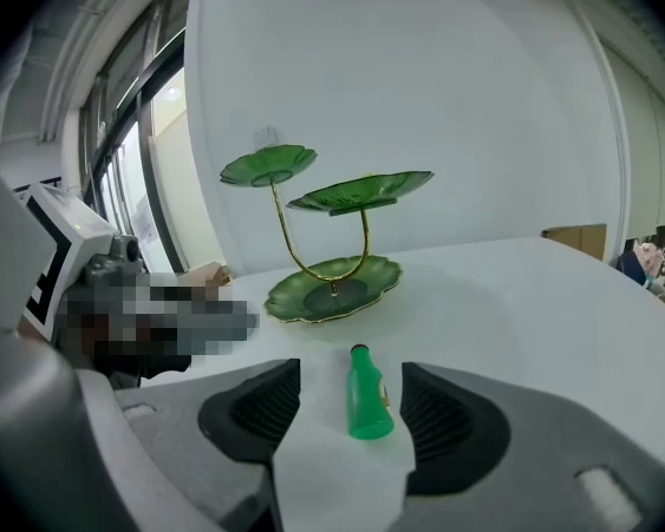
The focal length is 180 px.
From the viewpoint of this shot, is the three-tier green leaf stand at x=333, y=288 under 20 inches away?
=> Yes
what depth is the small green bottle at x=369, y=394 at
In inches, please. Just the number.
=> 4.6
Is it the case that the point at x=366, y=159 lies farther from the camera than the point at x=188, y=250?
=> No
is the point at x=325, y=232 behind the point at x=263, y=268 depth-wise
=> No
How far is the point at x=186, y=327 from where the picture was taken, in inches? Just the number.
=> 3.7
